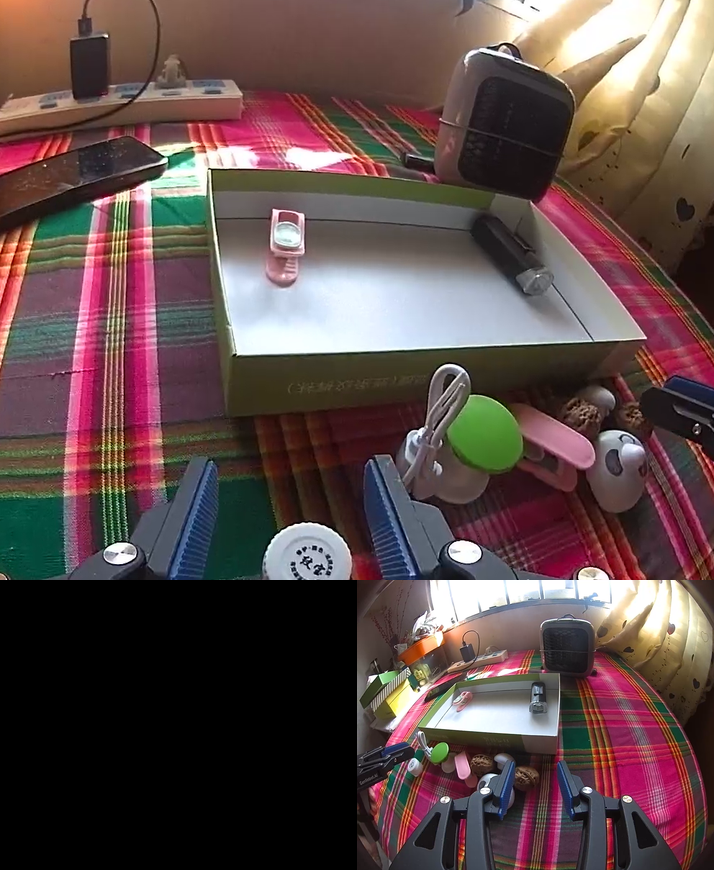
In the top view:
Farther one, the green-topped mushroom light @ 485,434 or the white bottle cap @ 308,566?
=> green-topped mushroom light
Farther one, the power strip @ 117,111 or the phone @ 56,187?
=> power strip
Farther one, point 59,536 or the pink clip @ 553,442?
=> pink clip @ 553,442
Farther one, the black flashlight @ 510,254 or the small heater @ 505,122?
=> small heater
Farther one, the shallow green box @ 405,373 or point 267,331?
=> point 267,331
